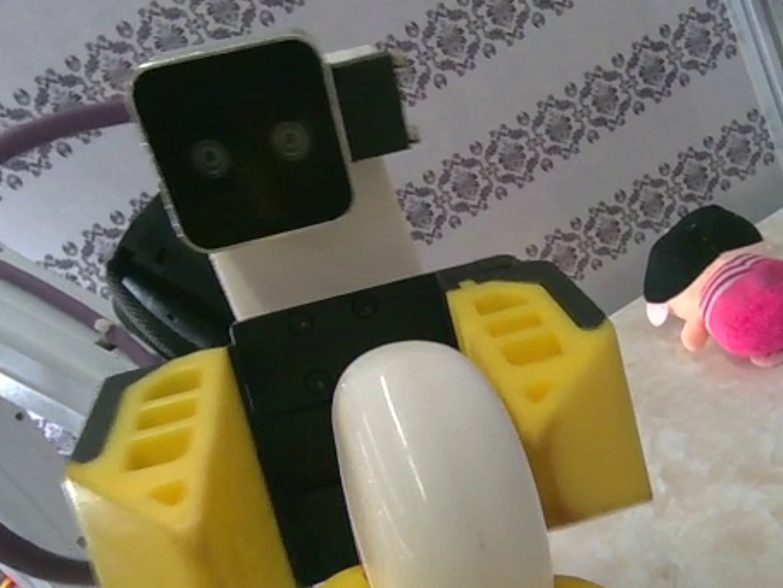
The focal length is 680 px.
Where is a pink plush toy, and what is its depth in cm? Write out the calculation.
Location: (739, 297)
Opposite edges: (688, 350), (760, 253)
Span in pixels = sqrt((760 - 688)**2 + (350 - 253)**2) = 121 px
Physical span ~ 10.1 cm
Distance from the camera = focal length * physical span / span in pixels = 680 * 10.1 / 121 = 56.8 cm
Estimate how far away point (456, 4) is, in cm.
68.9
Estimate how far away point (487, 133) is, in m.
0.737
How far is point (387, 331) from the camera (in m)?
0.167
